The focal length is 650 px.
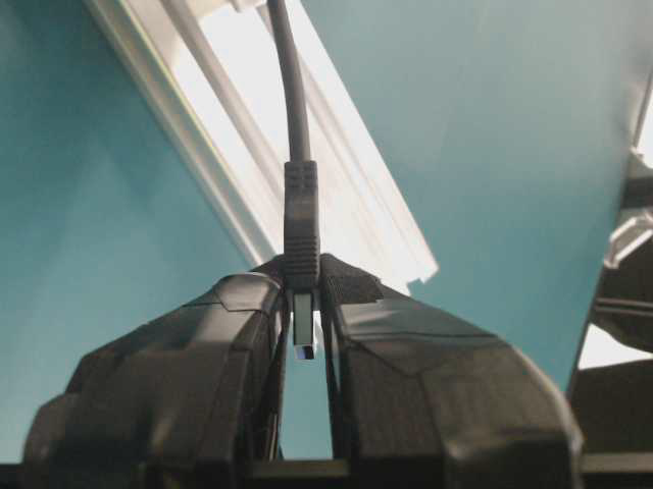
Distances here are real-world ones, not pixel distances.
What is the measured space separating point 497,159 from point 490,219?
0.030 metres

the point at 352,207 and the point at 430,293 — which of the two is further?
the point at 430,293

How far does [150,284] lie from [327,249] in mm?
64

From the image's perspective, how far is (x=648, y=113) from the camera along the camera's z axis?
0.385m

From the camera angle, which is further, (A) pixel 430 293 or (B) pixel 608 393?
(B) pixel 608 393

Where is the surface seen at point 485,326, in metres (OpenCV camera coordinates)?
(0.082, 0.042, 0.312)

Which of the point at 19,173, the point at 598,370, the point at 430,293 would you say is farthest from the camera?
the point at 598,370

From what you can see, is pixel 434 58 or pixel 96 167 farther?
pixel 434 58

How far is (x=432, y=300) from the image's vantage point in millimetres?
296

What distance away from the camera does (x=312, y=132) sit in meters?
0.236

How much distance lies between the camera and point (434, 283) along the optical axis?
296 millimetres

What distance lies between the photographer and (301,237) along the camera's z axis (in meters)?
0.154

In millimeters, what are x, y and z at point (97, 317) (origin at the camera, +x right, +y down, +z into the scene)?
(-73, 26, 219)

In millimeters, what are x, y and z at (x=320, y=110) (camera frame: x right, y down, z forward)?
(2, -47, 236)

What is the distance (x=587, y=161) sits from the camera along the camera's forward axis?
0.355 m

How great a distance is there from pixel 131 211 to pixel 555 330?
22.8 centimetres

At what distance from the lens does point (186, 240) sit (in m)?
0.236

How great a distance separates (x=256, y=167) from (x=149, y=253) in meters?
0.048

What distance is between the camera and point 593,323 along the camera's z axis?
35.5 centimetres

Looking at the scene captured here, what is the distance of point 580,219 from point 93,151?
0.255 meters

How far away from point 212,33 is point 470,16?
0.491 feet

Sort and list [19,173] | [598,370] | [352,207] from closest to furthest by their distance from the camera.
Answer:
1. [19,173]
2. [352,207]
3. [598,370]

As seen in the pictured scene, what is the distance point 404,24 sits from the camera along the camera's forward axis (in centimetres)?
29.0
